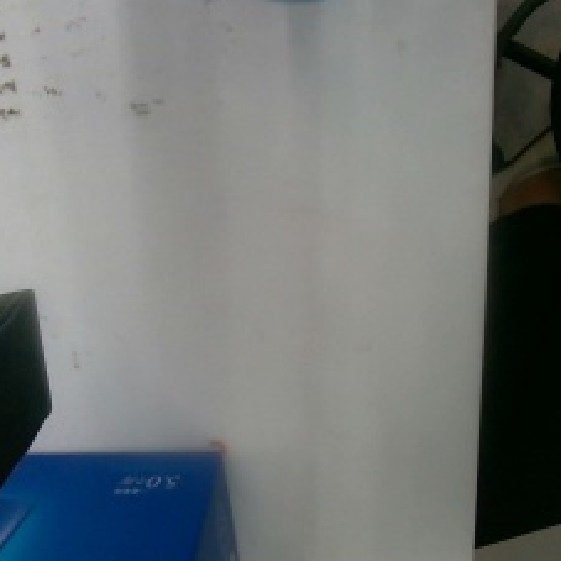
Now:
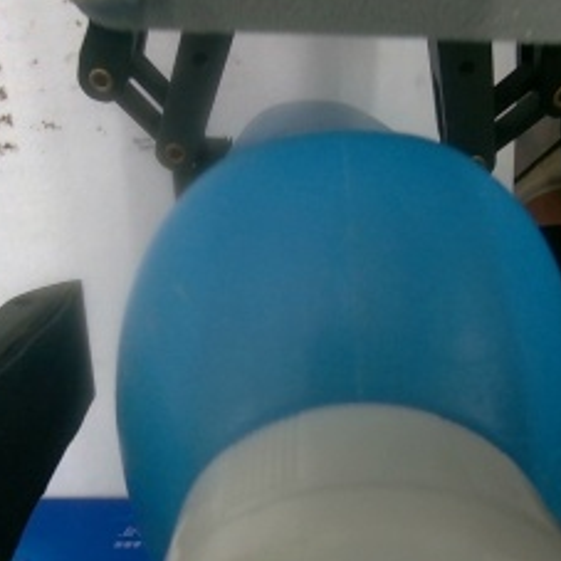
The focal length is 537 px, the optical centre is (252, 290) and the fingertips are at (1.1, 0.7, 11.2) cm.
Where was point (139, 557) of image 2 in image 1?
[137, 503]
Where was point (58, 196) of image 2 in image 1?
[59, 160]
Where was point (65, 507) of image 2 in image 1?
[58, 462]
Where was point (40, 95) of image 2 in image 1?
[43, 62]
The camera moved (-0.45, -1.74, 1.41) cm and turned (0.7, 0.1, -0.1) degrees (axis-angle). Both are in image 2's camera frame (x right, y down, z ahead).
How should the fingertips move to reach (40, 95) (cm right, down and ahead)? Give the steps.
Match in image 1: (43, 62)
Lens distortion: small
Without the rotation = (43, 62) rotated by (-0.7, -0.1, 0.1) degrees = (43, 69)
Parallax in y = 69 − 95 = -26 px
Pixels from centre = 69 − 290 = -221 px
Depth = (focal length × move down − pixels from centre × move ahead) / parallax = (537 × (-1.74) − (-221) × 1.41) / (-26) = (-934.38 − (-311.61)) / (-26) = -622.77 / (-26) = 24.0 cm
Right of the camera = (x − centre x) × depth / focal length = (40 − 252) × 24.0 / 537 = -9.5 cm
Down from the camera = (y − centre y) × depth / focal length = (95 − 290) × 24.0 / 537 = -8.7 cm
From the fingertips = (right, down, depth) − fingertips = (-9.5, -8.7, 24.0) − (1.1, 0.7, 11.2) = (-10.6, -9.4, 12.8) cm
Is that point where the fingertips would close? no
